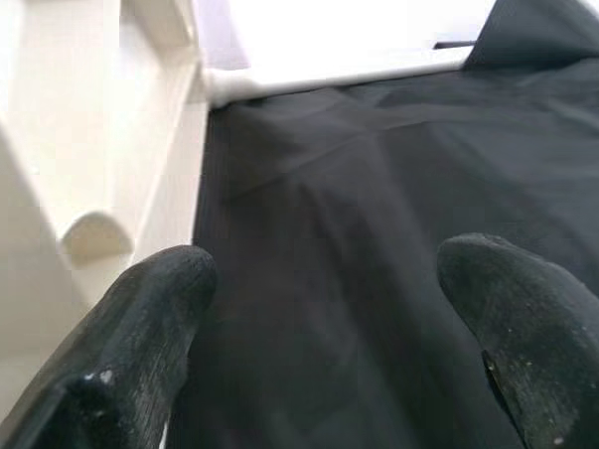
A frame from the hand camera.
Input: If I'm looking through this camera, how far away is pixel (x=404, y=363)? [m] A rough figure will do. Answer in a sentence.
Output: Measured from the camera, pixel (x=404, y=363) is 0.16 m away.
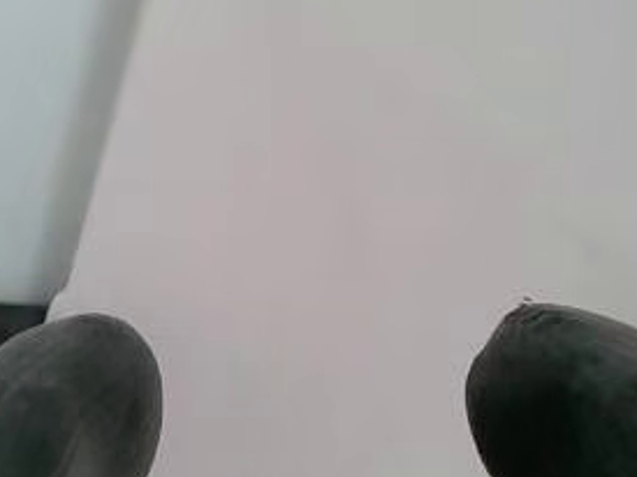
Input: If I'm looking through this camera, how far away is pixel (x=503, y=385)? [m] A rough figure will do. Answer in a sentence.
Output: Measured from the camera, pixel (x=503, y=385) is 0.09 m away.
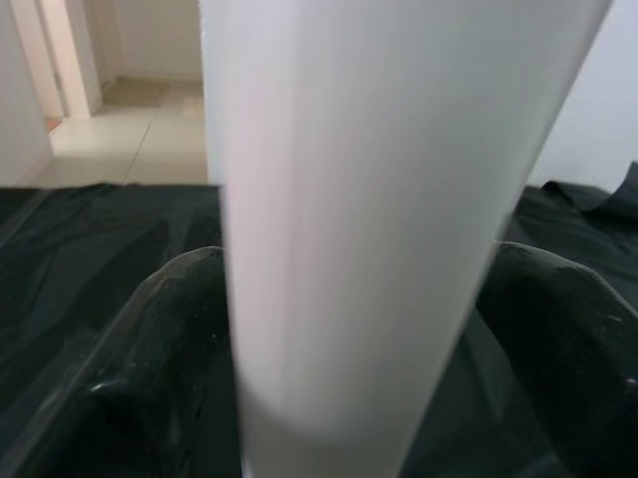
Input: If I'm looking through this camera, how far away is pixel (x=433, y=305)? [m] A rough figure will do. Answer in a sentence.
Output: Measured from the camera, pixel (x=433, y=305) is 0.06 m away.
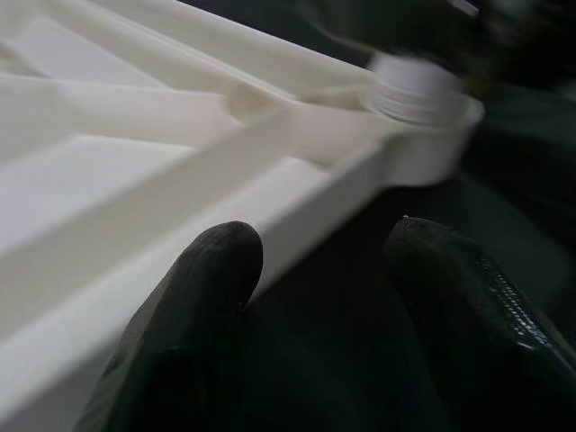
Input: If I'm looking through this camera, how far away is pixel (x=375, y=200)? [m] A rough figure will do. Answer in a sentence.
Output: Measured from the camera, pixel (x=375, y=200) is 0.17 m away.
